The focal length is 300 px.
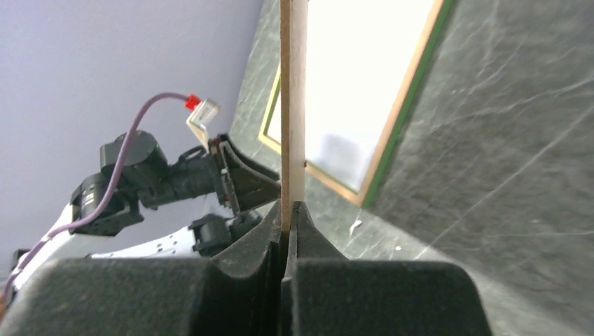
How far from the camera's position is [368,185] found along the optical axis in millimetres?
465

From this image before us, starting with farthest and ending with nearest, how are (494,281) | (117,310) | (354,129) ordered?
(354,129) → (494,281) → (117,310)

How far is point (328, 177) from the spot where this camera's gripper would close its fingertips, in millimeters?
391

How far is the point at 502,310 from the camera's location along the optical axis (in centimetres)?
33.5

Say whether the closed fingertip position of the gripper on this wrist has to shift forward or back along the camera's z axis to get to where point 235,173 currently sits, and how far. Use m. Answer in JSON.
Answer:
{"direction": "forward", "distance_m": 0.263}

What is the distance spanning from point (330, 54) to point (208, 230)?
1.378ft

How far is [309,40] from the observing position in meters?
0.621

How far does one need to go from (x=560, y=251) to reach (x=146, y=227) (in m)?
0.911

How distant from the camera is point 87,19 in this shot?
618mm

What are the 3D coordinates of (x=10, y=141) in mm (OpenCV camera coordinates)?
(-606, -52, 623)

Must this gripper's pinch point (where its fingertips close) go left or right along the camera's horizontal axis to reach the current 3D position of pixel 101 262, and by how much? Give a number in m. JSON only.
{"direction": "left", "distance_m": 0.017}

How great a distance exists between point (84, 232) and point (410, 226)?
0.451 meters

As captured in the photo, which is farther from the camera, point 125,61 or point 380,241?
point 125,61

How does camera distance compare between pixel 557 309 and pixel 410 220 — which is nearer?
pixel 557 309

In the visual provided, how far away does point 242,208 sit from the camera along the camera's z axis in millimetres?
425

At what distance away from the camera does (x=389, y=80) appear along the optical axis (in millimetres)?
470

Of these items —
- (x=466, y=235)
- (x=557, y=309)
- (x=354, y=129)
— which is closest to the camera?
(x=557, y=309)

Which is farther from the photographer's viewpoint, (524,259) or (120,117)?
(120,117)

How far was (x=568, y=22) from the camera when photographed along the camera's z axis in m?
0.312

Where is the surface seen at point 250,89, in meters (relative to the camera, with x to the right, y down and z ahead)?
(-0.136, -0.200, 0.794)

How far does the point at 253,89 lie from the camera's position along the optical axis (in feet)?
2.577

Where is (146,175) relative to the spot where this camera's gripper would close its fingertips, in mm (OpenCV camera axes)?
(-194, -8, 237)

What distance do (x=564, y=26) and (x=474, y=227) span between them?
0.766 ft

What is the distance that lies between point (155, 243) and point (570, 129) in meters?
0.649

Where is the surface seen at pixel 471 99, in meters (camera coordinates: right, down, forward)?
(0.211, -0.084, 0.378)

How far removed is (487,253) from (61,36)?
2.722 feet

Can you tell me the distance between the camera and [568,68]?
309mm
